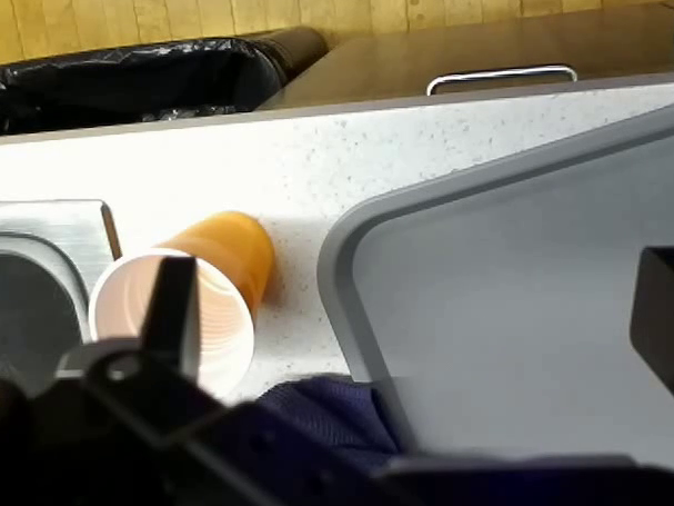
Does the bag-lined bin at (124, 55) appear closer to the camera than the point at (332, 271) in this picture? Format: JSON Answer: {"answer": false}
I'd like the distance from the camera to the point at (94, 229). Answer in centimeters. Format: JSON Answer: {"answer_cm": 54.7}
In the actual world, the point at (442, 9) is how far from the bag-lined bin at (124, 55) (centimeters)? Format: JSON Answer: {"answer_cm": 59.9}
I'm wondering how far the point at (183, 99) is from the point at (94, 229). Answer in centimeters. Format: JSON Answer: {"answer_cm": 36.9}
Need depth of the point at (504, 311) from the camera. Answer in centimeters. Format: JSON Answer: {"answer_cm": 51.8}
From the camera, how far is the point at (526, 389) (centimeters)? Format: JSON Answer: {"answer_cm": 53.4}
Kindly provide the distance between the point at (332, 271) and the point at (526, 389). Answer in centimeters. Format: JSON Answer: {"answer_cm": 14.5}
